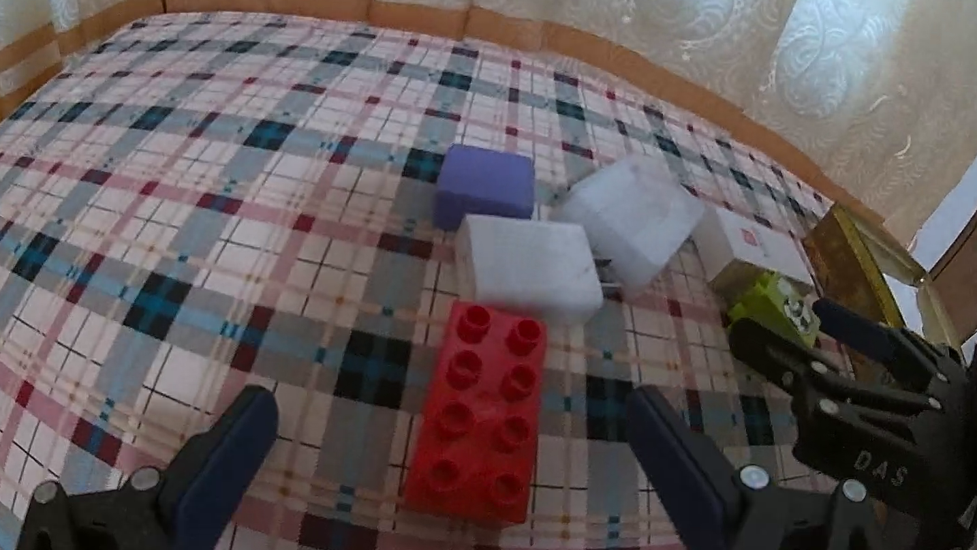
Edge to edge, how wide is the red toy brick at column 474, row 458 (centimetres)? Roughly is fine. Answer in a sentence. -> The width across the red toy brick at column 474, row 458 works out to 3 cm.
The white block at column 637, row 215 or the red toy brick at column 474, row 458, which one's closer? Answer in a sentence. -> In the comparison between the red toy brick at column 474, row 458 and the white block at column 637, row 215, the closer to the camera is the red toy brick.
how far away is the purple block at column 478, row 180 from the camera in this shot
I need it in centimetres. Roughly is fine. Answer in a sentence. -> The depth of the purple block at column 478, row 180 is 16 cm.
